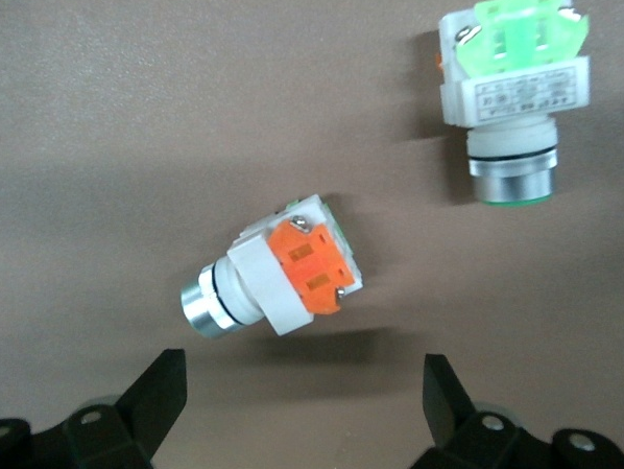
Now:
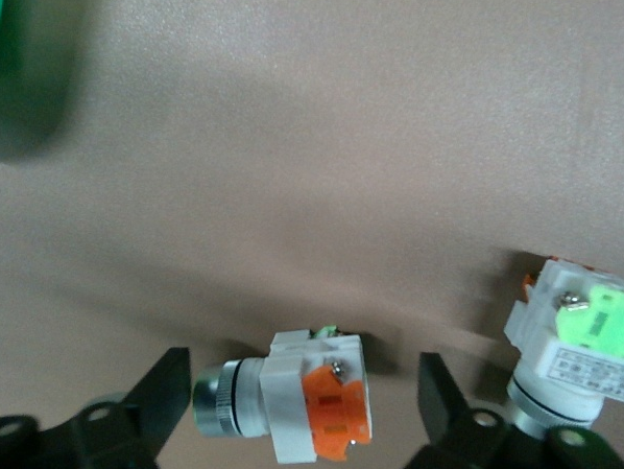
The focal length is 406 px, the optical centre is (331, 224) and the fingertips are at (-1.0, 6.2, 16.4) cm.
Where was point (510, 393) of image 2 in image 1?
[474, 172]
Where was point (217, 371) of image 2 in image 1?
[198, 280]
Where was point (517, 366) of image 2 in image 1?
[467, 144]
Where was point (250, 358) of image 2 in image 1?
[223, 257]
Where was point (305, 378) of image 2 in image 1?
[269, 240]
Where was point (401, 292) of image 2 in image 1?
[333, 136]
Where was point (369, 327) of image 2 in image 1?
[329, 187]
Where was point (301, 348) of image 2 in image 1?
[264, 225]
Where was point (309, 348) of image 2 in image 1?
[271, 220]
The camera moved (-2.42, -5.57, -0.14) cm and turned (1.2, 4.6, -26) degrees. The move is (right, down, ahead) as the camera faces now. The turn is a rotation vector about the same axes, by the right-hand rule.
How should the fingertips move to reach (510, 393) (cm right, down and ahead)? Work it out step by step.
Match in image 1: (474, 172)
Lens distortion: small
Without the rotation = (474, 172) rotated by (-1.2, -4.6, 26) degrees = (445, 240)
Disparity in y = 240 - 393 = -153 px
Pixels from centre = 240 - 224 = 16 px
Depth = (focal length × move down - pixels from centre × move ahead) / disparity = (406 × (-5.57) - 16 × (-0.14)) / (-153) = (-2261.42 - (-2.24)) / (-153) = -2259.18 / (-153) = 14.8 cm
Right of the camera = (x - centre x) × depth / focal length = (510 - 331) × 14.8 / 406 = 6.5 cm
Down from the camera = (y - centre y) × depth / focal length = (393 - 224) × 14.8 / 406 = 6.2 cm
Offset = (right, down, depth) - fingertips = (6.5, 6.2, 14.8) - (-1.0, 6.2, 16.4) = (7.5, 0.0, -1.6) cm
Between the fingers? no
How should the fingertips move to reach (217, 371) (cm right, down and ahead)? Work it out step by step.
Match in image 1: (198, 280)
Lens distortion: small
Without the rotation = (198, 280) rotated by (-1.2, -4.6, 26) degrees = (148, 217)
Disparity in y = 217 - 371 = -154 px
Pixels from centre = 217 - 224 = -7 px
Depth = (focal length × move down - pixels from centre × move ahead) / disparity = (406 × (-5.57) - (-7) × (-0.14)) / (-154) = (-2261.42 - 0.98) / (-154) = -2262.4 / (-154) = 14.7 cm
Right of the camera = (x - centre x) × depth / focal length = (217 - 331) × 14.7 / 406 = -4.1 cm
Down from the camera = (y - centre y) × depth / focal length = (371 - 224) × 14.7 / 406 = 5.3 cm
Offset = (right, down, depth) - fingertips = (-4.1, 5.3, 14.7) - (-1.0, 6.2, 16.4) = (-3.1, -0.9, -1.7) cm
Between the fingers? maybe
